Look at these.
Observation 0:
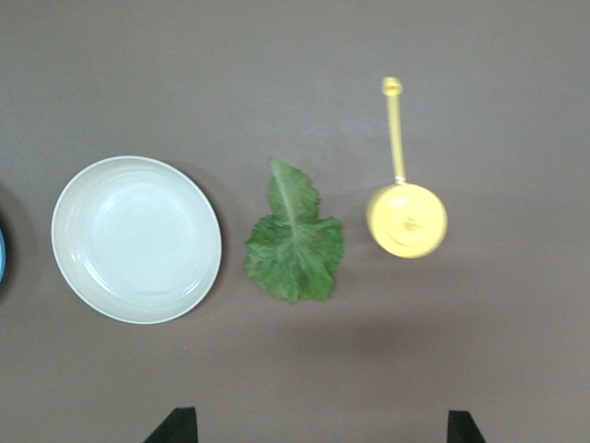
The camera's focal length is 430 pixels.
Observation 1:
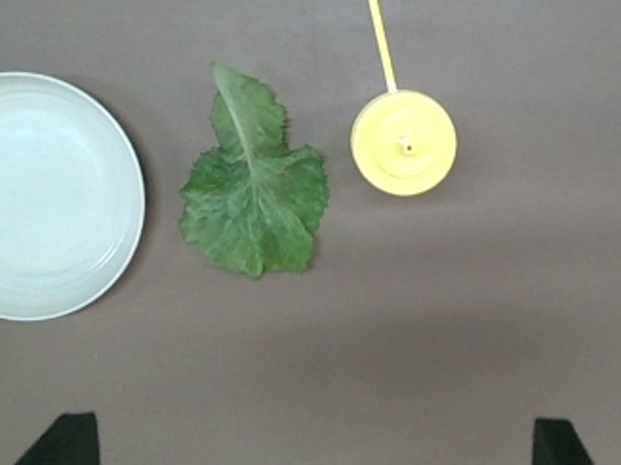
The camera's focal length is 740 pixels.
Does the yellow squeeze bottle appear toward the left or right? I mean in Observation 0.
right
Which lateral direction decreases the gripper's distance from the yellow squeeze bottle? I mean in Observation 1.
right
